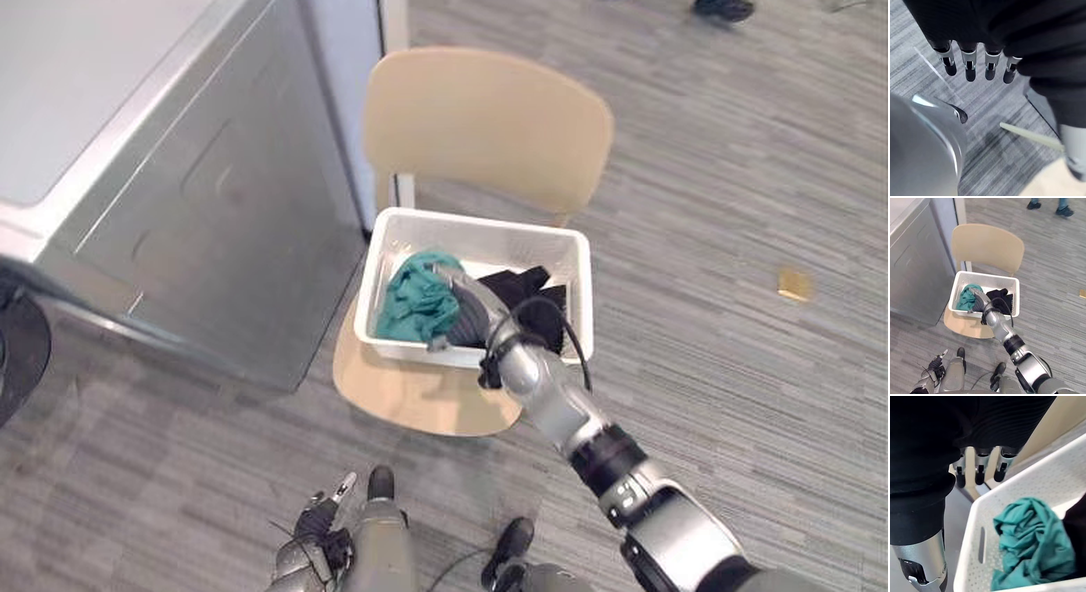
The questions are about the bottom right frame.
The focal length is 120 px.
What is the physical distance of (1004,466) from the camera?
0.13 meters

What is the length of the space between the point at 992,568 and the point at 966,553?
0.232 ft

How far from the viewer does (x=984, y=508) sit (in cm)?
35.2

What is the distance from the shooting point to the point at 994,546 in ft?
1.02

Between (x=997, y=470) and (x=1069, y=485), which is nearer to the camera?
(x=997, y=470)

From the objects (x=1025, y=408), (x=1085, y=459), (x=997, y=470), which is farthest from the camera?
(x=1085, y=459)

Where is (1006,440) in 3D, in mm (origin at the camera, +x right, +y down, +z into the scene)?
(10, -31, 75)

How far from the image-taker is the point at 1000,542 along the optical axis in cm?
29.9

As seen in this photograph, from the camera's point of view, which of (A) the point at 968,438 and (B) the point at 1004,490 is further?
(B) the point at 1004,490

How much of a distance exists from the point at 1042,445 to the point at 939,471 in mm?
333

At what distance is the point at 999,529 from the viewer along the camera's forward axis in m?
0.30

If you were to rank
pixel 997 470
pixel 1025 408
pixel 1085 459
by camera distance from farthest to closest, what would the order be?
1. pixel 1085 459
2. pixel 997 470
3. pixel 1025 408

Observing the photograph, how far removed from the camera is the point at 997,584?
0.24 metres

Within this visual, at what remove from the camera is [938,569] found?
0.248 feet

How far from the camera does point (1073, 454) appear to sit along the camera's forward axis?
264 mm

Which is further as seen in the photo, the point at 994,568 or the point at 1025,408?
the point at 994,568

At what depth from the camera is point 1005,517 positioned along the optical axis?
0.28m

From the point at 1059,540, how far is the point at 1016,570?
4.08 inches

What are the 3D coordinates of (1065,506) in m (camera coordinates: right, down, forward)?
(0.177, 0.030, 0.301)

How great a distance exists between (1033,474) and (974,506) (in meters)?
0.17

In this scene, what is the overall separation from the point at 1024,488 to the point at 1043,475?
0.170 ft

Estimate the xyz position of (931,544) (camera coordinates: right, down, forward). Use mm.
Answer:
(-31, 28, 66)

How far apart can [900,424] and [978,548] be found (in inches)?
10.97
